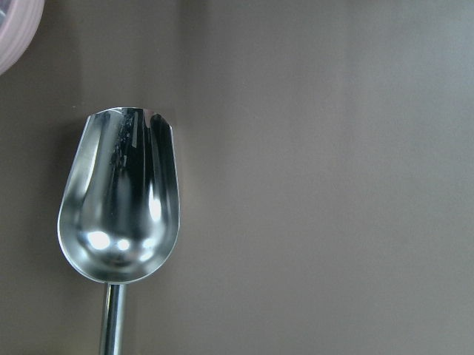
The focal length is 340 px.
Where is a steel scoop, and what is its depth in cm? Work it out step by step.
Location: (119, 218)
Edge pixels: (59, 215), (174, 244)
Apparent span = sqrt((174 - 59)^2 + (244 - 215)^2) = 119 px
Actual span: about 9.6 cm
Distance = focal length * actual span / apparent span = 340 * 9.6 / 119 = 27.4 cm
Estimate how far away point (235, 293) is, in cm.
34.5
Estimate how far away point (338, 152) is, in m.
0.33
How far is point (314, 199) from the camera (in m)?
0.34
